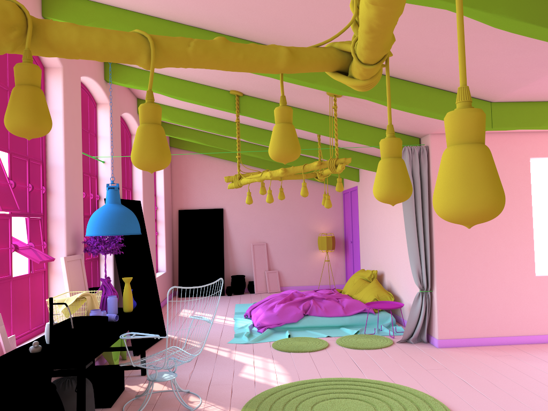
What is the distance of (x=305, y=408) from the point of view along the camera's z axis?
4.35 m

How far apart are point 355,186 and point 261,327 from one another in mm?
4621

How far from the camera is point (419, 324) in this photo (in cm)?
664

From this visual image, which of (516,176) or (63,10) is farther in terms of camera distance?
(516,176)

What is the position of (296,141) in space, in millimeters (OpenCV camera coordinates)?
(70, -214, 1454)

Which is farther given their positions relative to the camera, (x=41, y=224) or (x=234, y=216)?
(x=234, y=216)

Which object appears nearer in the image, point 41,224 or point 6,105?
point 6,105

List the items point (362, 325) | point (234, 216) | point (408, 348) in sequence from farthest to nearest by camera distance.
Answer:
point (234, 216)
point (362, 325)
point (408, 348)

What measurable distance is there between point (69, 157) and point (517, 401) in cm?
523

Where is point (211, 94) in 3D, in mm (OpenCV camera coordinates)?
(-891, -1643, 6722)

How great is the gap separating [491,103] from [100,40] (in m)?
4.58

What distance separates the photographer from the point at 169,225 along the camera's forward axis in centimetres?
1189

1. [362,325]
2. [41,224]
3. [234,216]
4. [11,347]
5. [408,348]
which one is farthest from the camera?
[234,216]

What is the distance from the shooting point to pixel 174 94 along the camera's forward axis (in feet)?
22.0

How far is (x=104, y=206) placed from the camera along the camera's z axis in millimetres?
4587

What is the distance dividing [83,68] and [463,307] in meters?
5.84

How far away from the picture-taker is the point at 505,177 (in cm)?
659

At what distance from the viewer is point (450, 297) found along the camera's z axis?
649cm

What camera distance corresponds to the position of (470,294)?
651cm

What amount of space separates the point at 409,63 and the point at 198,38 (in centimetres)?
205

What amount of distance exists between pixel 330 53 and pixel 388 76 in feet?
0.92

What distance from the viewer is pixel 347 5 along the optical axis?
3.61 metres

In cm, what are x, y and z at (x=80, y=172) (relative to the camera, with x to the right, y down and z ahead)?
(-227, -45, 556)
